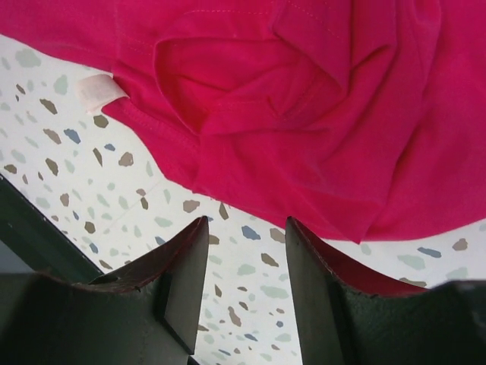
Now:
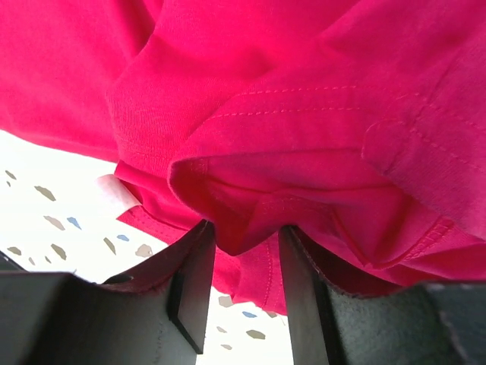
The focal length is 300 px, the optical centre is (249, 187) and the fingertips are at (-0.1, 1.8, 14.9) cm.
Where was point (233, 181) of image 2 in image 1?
[197, 75]
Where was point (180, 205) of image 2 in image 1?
[159, 96]
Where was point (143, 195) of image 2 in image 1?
[131, 89]
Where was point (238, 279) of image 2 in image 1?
[197, 170]
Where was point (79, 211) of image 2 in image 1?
[75, 123]
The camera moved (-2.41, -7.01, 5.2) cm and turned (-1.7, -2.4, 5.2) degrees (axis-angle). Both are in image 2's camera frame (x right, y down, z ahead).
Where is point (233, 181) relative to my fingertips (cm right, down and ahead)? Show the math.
Same point in image 1: (197, 75)
Lens distortion: small
Corrected for the turn = (197, 75) rotated by (1.7, 2.4, -5.2) degrees = (199, 70)
Parallax in y = 70 - 181 = -111 px
Pixels from centre = 70 - 187 = -117 px
Depth = (focal length * move down - pixels from centre * move ahead) / parallax = (300 * (-7.01) - (-117) * 5.2) / (-111) = (-2103 - (-608.4)) / (-111) = -1494.6 / (-111) = 13.5 cm
Right of the camera = (x - centre x) * depth / focal length = (233 - 249) * 13.5 / 300 = -0.7 cm
Down from the camera = (y - centre y) * depth / focal length = (181 - 187) * 13.5 / 300 = -0.3 cm
Offset = (right, down, depth) - fingertips = (-0.7, -0.3, 13.5) - (-0.1, 1.8, 14.9) = (-0.6, -2.1, -1.4) cm
Between the fingers? no
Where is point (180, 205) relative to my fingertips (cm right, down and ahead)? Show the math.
Same point in image 1: (159, 96)
Lens distortion: small
Corrected for the turn = (159, 96) rotated by (1.7, 2.4, -5.2) degrees = (164, 95)
Parallax in y = 95 - 205 = -110 px
Pixels from centre = 95 - 187 = -92 px
Depth = (focal length * move down - pixels from centre * move ahead) / parallax = (300 * (-7.01) - (-92) * 5.2) / (-110) = (-2103 - (-478.4)) / (-110) = -1624.6 / (-110) = 14.8 cm
Right of the camera = (x - centre x) * depth / focal length = (180 - 249) * 14.8 / 300 = -3.4 cm
Down from the camera = (y - centre y) * depth / focal length = (205 - 187) * 14.8 / 300 = 0.9 cm
Offset = (right, down, depth) - fingertips = (-3.4, 0.9, 14.8) - (-0.1, 1.8, 14.9) = (-3.3, -0.9, -0.1) cm
Between the fingers? maybe
